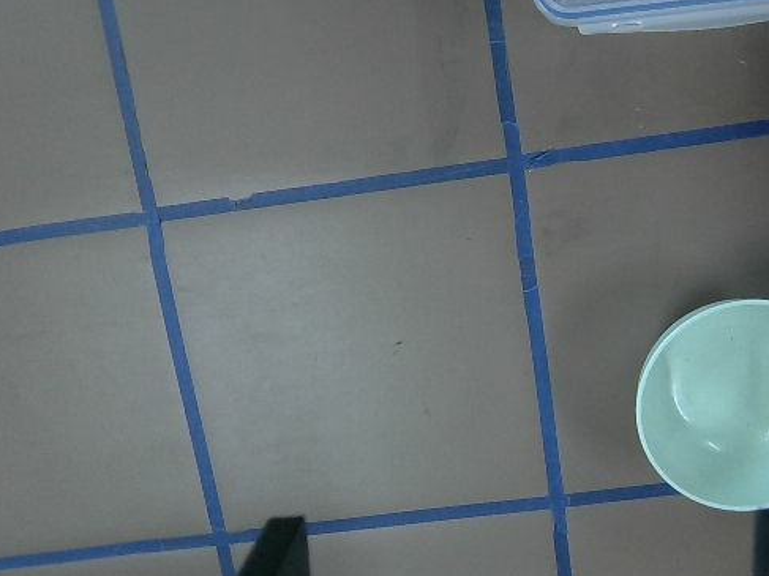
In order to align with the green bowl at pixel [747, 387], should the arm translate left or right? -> right
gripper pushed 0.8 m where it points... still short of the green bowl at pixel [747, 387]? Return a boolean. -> false
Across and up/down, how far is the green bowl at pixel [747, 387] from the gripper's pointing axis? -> right by 0.171 m / down by 0.061 m
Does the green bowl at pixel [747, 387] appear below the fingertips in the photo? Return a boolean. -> false
